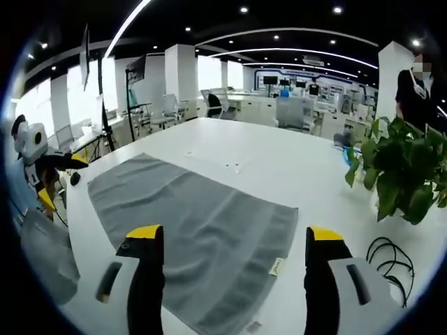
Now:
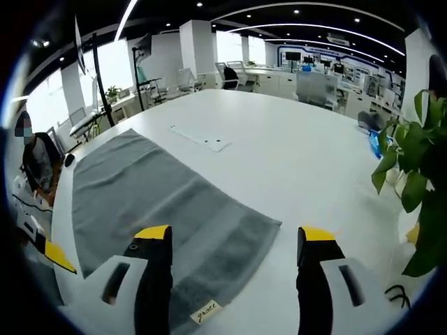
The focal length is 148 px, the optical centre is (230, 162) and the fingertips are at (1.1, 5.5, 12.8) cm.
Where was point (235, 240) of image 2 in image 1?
[275, 222]
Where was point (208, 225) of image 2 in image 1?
[256, 217]
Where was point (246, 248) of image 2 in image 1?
[283, 225]
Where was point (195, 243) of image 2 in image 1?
[252, 230]
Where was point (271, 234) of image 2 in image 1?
[294, 215]
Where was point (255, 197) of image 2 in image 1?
[278, 198]
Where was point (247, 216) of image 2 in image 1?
[277, 208]
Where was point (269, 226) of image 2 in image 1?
[292, 211]
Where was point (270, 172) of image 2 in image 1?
[281, 183]
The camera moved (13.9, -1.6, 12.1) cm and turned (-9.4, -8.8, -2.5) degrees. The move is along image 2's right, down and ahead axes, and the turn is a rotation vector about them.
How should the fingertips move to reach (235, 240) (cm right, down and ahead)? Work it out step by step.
In image 1: (275, 222)
Lens distortion: too large to triangulate
Depth by eye: about 18.3 cm
Right of the camera: about 0.7 cm
Down from the camera: about 10.8 cm
Offset = (right, down, depth) - fingertips = (0.7, 10.8, 18.3) - (1.1, 5.5, 12.8) = (-0.4, 5.3, 5.5) cm
If I closed now, would that point be between the fingertips? no
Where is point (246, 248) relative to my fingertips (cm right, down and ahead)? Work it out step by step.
In image 1: (283, 225)
Lens distortion: too large to triangulate
Depth by eye: about 17.3 cm
Right of the camera: about 2.2 cm
Down from the camera: about 11.5 cm
Offset = (right, down, depth) - fingertips = (2.2, 11.5, 17.3) - (1.1, 5.5, 12.8) = (1.1, 6.0, 4.5) cm
If I closed now, would that point be between the fingertips? no
